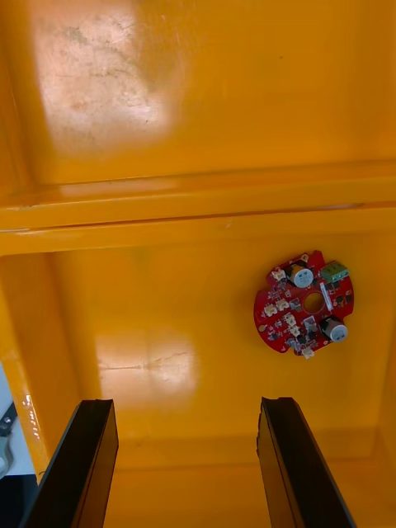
[INFO] the circuit board span across: 4 inches
[INFO] the circuit board @ (284, 316)–the yellow bin @ (143, 191) distance: 6 inches
[INFO] less depth (the yellow bin vs the circuit board): The yellow bin
